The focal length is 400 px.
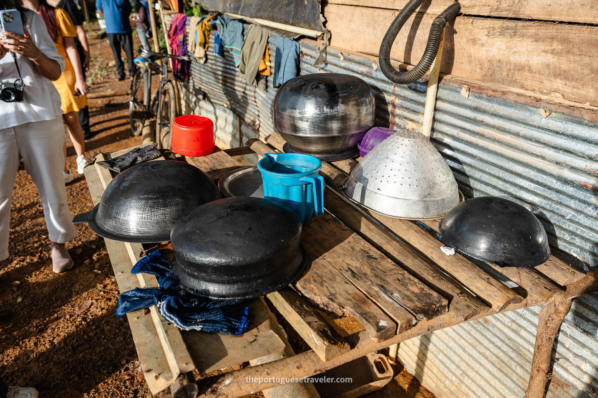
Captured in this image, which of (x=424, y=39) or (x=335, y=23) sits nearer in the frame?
(x=424, y=39)

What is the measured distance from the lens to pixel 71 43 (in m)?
4.82

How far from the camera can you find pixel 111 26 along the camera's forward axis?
10773mm

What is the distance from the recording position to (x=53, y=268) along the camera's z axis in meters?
4.47

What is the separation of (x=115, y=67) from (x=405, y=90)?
13.2m

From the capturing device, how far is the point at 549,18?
6.97ft

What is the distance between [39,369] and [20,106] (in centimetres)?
219

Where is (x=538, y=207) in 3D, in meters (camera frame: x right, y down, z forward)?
(1.36, 0.05, 2.29)

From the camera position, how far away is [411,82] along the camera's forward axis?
2.62 m

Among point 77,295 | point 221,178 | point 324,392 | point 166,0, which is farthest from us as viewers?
point 166,0

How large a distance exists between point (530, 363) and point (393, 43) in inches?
96.2

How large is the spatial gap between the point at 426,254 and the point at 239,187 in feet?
3.93

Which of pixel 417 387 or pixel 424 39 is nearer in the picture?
pixel 424 39

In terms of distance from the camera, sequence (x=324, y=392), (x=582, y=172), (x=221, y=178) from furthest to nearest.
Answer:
(x=324, y=392), (x=221, y=178), (x=582, y=172)

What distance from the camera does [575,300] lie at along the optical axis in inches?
87.4

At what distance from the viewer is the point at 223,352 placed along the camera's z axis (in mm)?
1646

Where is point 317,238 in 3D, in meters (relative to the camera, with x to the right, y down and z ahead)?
(0.10, 0.21, 2.19)

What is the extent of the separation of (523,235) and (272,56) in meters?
4.23

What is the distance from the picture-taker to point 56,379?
3336 mm

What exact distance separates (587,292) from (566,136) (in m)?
0.78

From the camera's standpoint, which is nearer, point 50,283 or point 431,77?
point 431,77

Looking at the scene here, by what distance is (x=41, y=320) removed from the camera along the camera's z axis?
153 inches

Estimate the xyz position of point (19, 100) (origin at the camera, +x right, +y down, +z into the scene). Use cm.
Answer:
(-218, -77, 316)
